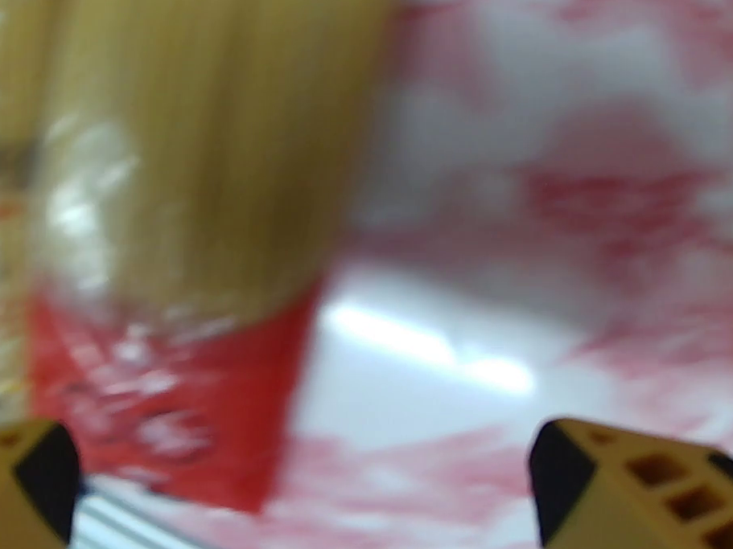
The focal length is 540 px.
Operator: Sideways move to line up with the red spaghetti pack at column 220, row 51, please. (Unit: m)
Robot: left: 0.021 metres
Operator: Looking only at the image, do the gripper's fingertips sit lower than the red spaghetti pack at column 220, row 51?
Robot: yes
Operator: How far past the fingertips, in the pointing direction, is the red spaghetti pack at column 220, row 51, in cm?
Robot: 6.0 centimetres
